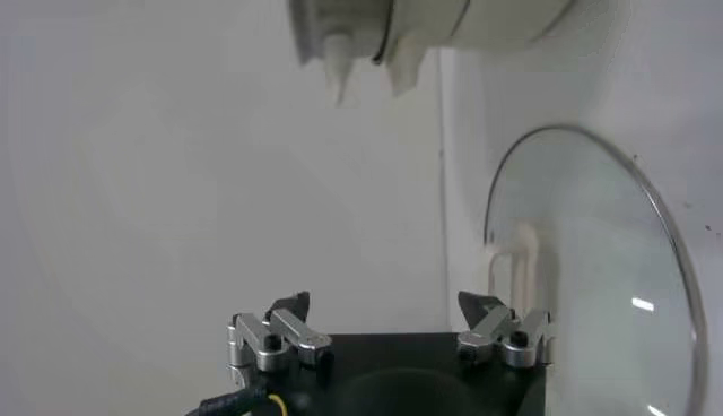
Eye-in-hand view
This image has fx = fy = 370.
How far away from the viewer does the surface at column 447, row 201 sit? 63.8 centimetres
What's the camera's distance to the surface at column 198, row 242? 63.1 centimetres
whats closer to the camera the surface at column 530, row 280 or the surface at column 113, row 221 the surface at column 530, row 280
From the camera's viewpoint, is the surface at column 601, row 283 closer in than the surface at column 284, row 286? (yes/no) yes
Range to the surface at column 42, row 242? 60.7 centimetres
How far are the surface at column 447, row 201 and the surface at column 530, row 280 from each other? 32.0 centimetres
